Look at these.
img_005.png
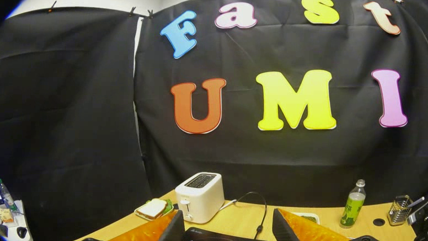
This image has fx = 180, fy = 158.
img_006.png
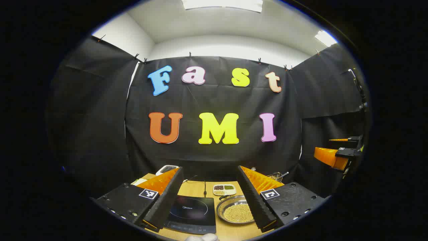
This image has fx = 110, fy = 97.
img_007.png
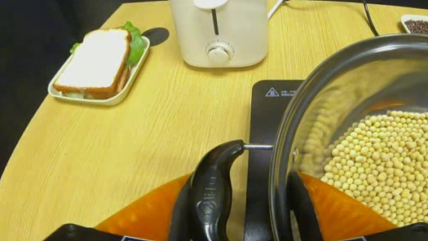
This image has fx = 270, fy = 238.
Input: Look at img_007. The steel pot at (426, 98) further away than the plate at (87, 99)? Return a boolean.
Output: false
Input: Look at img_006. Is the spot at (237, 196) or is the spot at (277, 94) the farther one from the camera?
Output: the spot at (277, 94)
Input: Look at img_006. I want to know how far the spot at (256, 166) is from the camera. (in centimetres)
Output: approximately 84.1 cm
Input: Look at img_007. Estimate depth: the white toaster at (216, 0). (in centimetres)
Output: approximately 24.7 cm
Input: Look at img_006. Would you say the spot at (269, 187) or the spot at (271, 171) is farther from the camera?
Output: the spot at (271, 171)
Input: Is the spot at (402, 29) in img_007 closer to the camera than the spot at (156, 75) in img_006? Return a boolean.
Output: true
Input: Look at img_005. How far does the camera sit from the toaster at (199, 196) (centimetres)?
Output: approximately 53.2 cm
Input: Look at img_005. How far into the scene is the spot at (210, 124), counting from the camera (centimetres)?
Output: approximately 84.8 cm
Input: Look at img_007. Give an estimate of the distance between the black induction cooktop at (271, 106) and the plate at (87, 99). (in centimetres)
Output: approximately 23.2 cm
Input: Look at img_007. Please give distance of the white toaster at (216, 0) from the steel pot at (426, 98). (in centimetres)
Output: approximately 24.3 cm
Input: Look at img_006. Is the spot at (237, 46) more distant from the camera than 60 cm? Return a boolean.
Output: true
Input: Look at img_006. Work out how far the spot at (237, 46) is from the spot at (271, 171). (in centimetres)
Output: approximately 166.5 cm
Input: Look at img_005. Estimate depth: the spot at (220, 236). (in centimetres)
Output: approximately 40.7 cm
